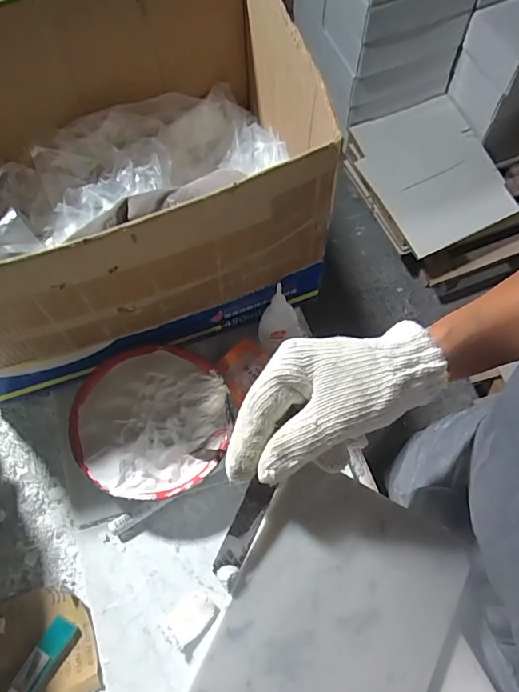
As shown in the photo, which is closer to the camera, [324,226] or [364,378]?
[364,378]

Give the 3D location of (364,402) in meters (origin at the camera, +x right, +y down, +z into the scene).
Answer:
(0.060, 0.037, 0.258)

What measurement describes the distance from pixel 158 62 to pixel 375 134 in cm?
108.9

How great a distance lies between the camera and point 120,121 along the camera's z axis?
0.605 meters

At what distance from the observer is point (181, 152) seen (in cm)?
64.2

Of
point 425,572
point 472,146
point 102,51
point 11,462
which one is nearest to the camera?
point 425,572

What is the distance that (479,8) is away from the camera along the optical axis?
1.452 meters

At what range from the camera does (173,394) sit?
470mm

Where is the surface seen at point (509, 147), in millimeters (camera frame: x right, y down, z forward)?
(755, -550, 1576)

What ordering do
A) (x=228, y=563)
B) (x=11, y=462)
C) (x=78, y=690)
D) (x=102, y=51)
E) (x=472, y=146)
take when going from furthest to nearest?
(x=472, y=146)
(x=102, y=51)
(x=11, y=462)
(x=78, y=690)
(x=228, y=563)

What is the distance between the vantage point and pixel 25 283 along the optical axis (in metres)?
0.379

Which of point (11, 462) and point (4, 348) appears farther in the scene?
point (11, 462)

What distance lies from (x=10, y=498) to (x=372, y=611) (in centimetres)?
41.4

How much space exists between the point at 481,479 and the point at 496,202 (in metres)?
1.364

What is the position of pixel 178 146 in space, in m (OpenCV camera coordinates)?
(-0.101, -0.228, 0.638)

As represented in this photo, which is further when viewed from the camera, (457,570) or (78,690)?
(78,690)

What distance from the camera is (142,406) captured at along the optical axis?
1.506ft

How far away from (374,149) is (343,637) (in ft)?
4.913

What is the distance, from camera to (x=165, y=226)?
0.385 m

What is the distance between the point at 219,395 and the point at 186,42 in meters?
0.413

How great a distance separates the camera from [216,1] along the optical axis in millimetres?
584

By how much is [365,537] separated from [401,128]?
5.036ft

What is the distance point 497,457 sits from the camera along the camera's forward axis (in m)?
0.245
